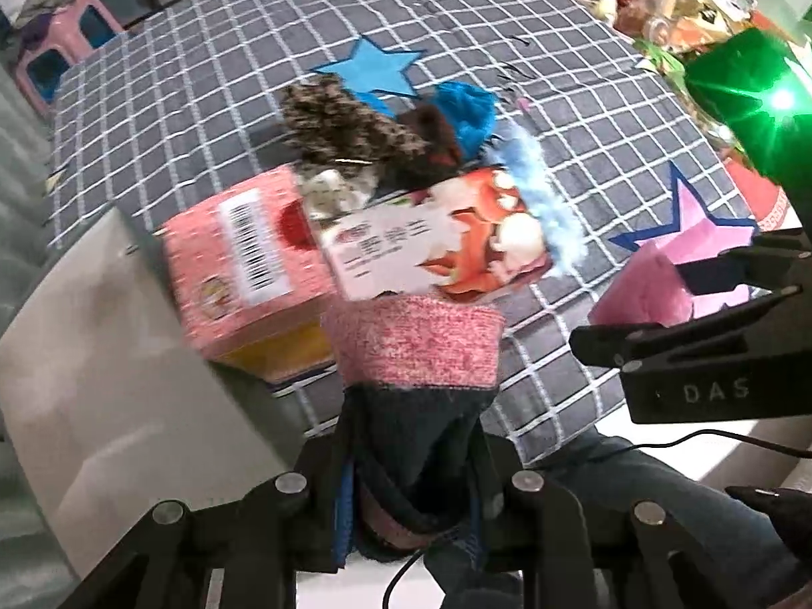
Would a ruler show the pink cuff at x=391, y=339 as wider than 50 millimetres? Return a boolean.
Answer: False
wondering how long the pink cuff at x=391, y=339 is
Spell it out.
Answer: Forty-two millimetres
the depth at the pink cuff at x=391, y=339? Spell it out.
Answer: Ninety-one millimetres
